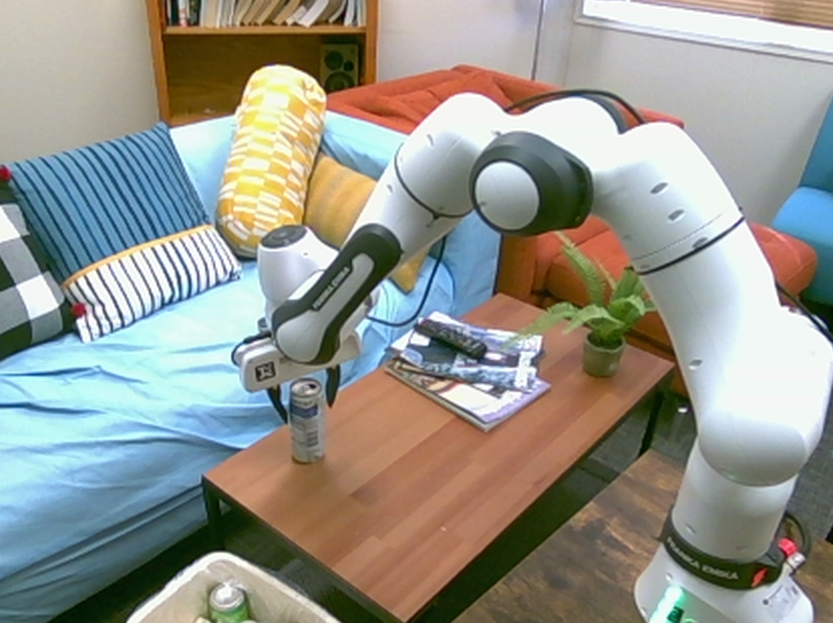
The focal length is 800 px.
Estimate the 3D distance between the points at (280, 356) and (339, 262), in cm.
30.0
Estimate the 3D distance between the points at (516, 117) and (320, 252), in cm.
35.0
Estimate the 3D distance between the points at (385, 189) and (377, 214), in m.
0.03
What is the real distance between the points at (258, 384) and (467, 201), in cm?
48.8
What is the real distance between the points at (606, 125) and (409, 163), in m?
0.21
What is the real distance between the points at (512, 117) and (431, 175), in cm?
10.3
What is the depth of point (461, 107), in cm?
84.6
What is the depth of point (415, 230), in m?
0.93
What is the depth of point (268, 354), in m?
1.22
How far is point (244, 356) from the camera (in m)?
1.21
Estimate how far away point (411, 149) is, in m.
0.90
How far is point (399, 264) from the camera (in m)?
0.96
